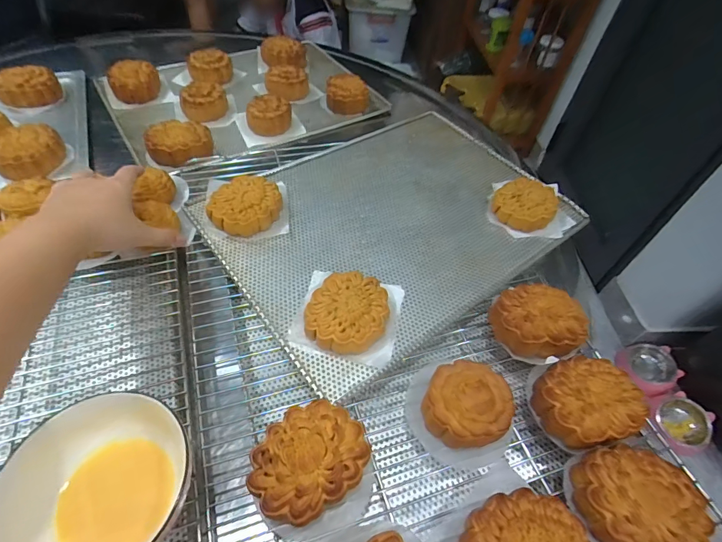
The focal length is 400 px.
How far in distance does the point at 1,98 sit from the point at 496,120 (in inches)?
75.15

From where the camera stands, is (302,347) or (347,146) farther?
(347,146)

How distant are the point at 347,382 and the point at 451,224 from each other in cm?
25.6

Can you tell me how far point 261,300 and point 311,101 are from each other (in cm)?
48.6

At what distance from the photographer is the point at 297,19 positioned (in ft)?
6.239

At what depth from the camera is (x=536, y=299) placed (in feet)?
1.308

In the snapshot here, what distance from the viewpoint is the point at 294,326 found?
1.309ft

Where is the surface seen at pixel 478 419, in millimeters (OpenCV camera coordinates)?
(95, 120, 319)

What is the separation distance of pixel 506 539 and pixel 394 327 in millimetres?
197

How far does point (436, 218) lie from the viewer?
0.522 meters

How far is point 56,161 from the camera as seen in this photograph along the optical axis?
55.1 centimetres

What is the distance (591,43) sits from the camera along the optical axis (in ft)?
5.802

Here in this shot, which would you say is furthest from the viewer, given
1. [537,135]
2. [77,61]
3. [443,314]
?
[537,135]

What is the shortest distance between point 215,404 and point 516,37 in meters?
2.000

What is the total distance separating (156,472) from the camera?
0.292 m

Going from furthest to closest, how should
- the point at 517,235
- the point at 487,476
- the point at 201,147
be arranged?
the point at 201,147, the point at 517,235, the point at 487,476

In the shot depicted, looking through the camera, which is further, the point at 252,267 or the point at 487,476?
the point at 252,267

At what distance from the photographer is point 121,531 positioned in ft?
0.888

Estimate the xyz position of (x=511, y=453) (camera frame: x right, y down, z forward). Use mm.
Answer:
(139, 168, 365)

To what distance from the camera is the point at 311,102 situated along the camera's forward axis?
74.3cm

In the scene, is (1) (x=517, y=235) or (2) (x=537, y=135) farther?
(2) (x=537, y=135)

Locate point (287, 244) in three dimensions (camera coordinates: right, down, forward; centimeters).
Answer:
(-8.8, -3.1, 47.2)

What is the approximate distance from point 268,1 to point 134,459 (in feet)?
7.070
